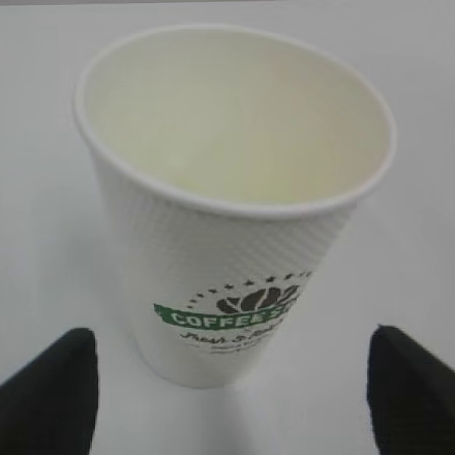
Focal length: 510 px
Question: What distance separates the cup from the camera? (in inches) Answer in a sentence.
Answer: The camera is separated from the cup by 7.7 inches.

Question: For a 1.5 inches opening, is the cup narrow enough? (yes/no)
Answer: no

